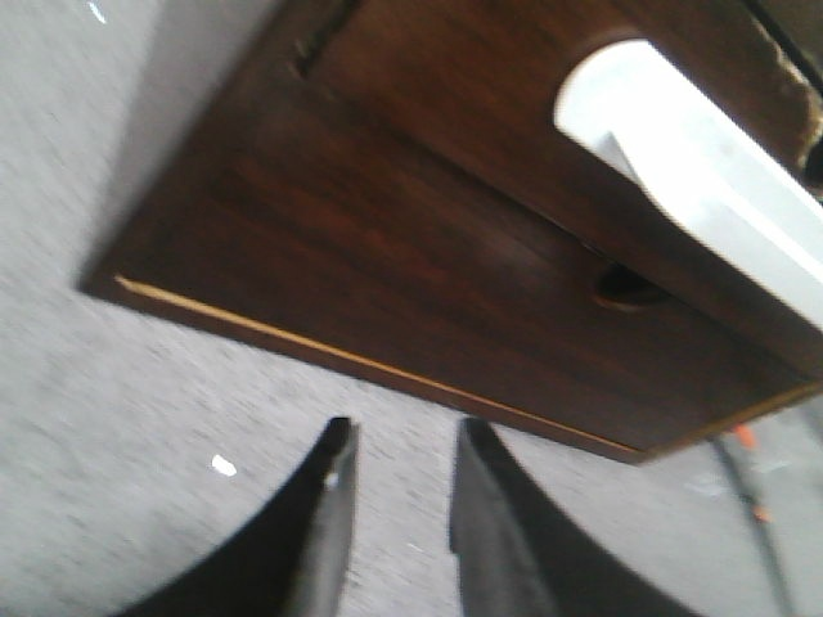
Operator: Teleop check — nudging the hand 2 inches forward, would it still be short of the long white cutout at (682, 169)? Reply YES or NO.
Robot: YES
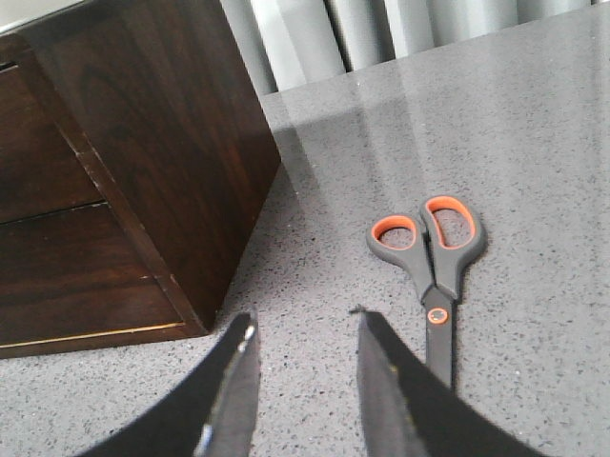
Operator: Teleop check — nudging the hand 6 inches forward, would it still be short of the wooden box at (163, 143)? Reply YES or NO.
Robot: YES
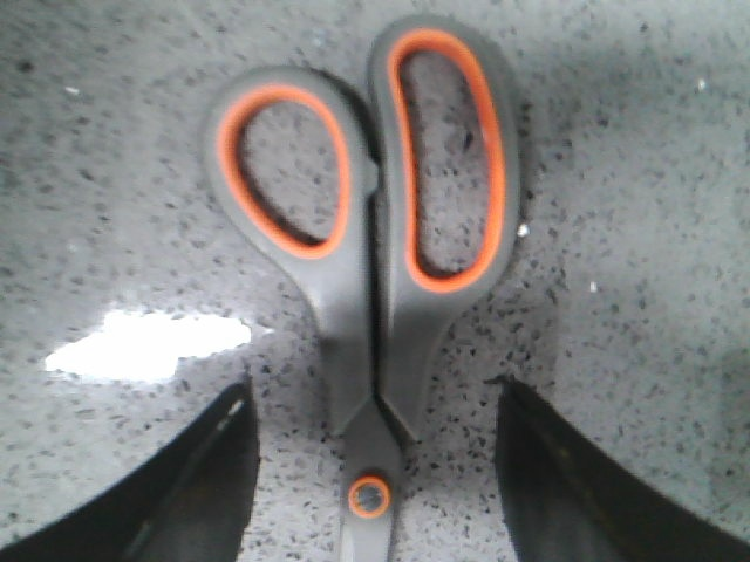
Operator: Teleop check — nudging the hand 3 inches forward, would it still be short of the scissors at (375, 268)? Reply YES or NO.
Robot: NO
